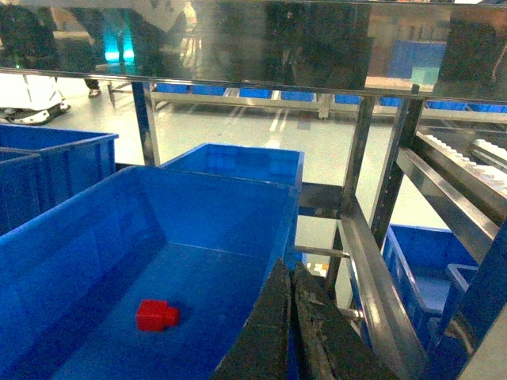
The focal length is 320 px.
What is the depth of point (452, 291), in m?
0.690
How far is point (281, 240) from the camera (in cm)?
41.1
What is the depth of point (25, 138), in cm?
111.9
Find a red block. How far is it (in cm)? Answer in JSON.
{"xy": [156, 315], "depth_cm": 45.2}
